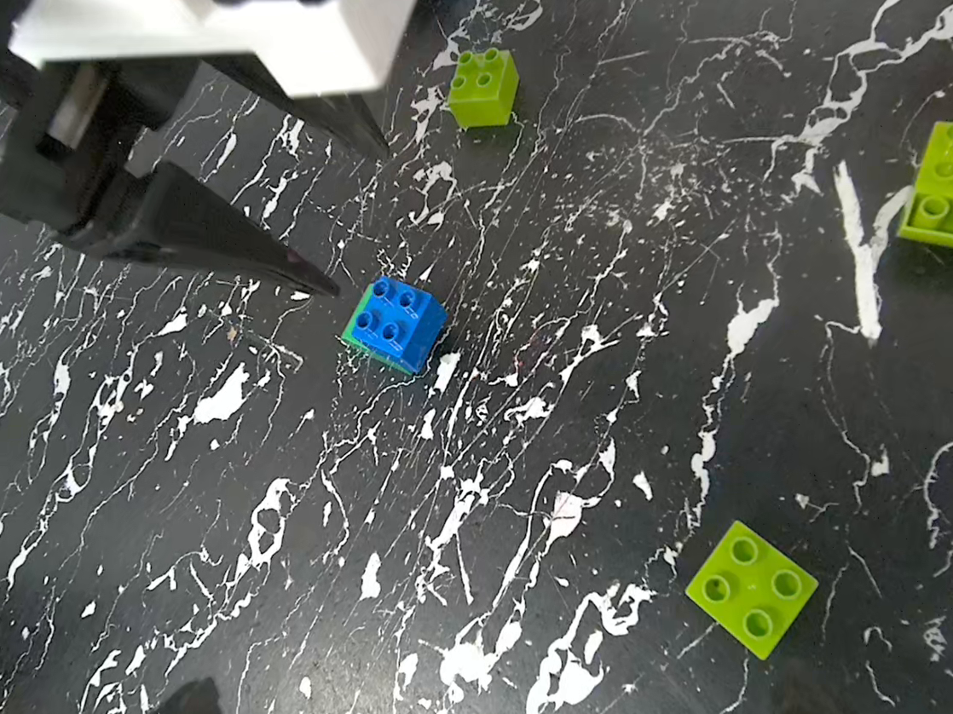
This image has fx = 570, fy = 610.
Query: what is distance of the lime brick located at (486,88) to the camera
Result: about 0.318 metres
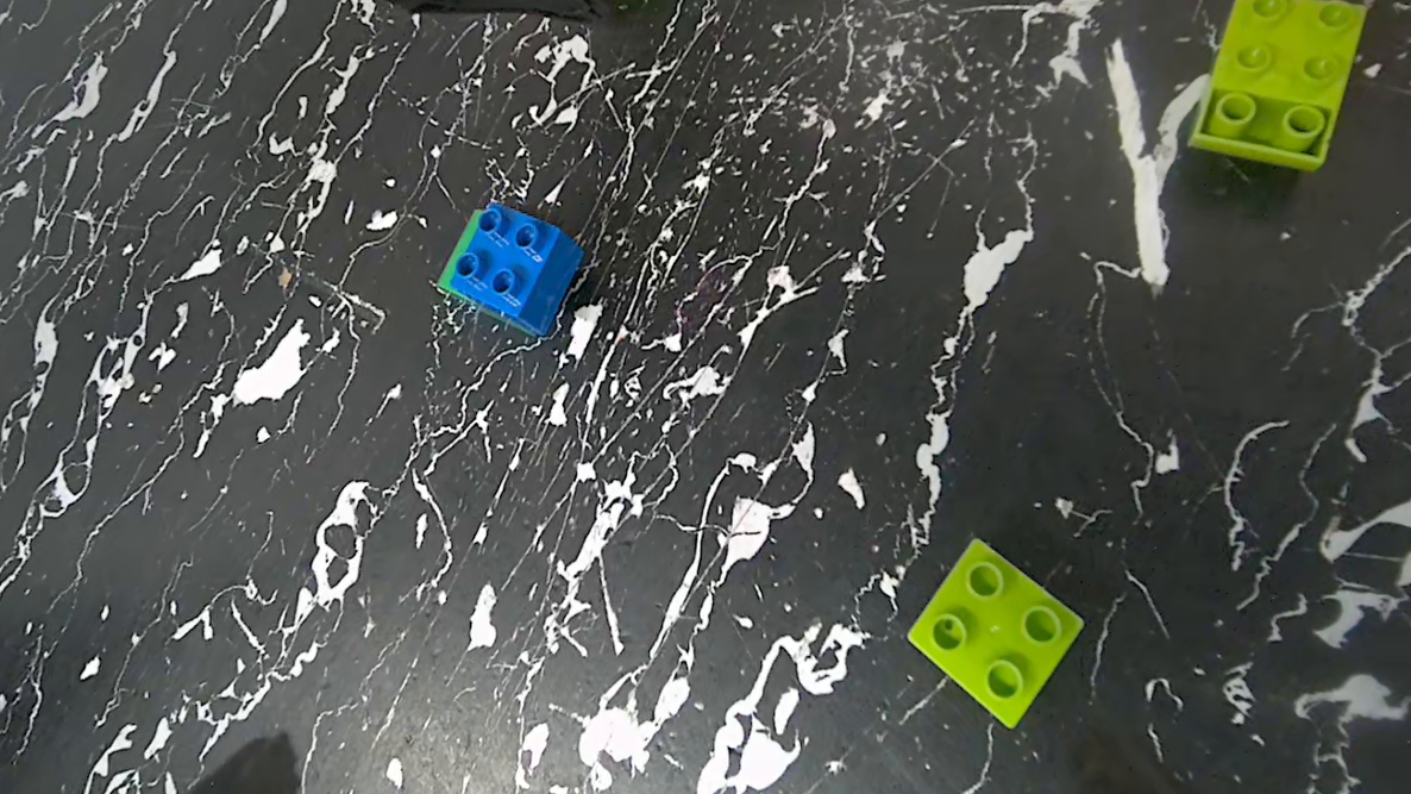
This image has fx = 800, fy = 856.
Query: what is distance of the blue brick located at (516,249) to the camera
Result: about 0.287 metres
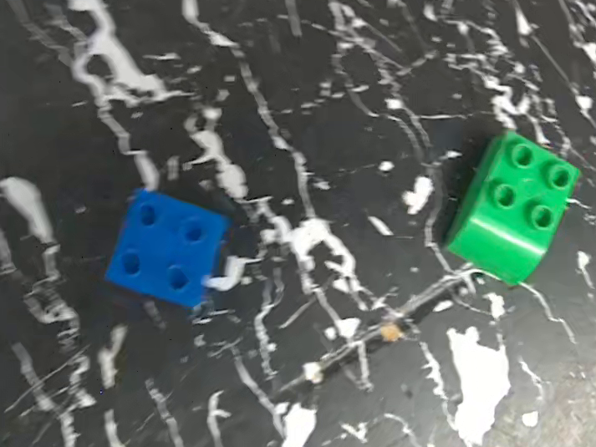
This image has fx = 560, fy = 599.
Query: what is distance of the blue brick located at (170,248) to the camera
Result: about 0.194 metres
